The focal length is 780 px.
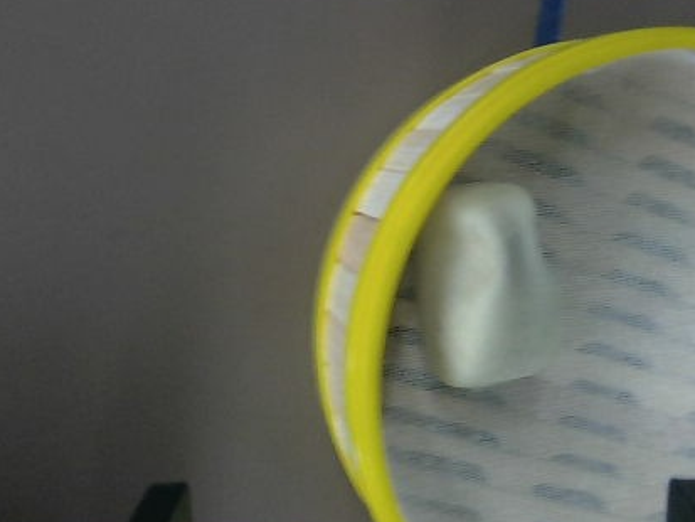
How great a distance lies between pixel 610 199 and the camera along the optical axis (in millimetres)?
275

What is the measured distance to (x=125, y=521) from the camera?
0.280 m

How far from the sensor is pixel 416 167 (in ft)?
0.731

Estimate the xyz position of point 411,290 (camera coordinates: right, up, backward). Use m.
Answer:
(0.022, -0.010, -0.262)

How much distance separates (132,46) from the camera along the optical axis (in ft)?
0.846

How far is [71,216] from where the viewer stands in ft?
0.858

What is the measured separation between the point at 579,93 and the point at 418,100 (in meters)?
0.058

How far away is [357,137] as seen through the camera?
0.279 m

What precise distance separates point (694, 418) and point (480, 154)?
13.1 cm

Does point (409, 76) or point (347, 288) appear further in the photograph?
point (409, 76)

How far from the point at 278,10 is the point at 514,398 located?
159 millimetres

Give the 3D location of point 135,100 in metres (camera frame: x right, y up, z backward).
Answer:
(-0.071, 0.054, -0.261)

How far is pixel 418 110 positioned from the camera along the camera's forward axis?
0.279 m

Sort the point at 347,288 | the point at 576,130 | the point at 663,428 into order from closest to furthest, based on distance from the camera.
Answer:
1. the point at 347,288
2. the point at 576,130
3. the point at 663,428

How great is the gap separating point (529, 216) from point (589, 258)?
0.124ft

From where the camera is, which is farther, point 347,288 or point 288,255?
point 288,255

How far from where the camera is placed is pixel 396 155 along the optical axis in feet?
0.843

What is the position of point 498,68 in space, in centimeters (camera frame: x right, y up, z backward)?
(5.3, 6.7, -26.6)

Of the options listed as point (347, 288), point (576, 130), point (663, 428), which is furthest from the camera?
point (663, 428)

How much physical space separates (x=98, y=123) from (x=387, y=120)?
0.100 meters

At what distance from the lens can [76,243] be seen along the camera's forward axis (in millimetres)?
263

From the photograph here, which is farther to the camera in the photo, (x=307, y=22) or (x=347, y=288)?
(x=307, y=22)

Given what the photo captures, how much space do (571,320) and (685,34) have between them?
105 millimetres
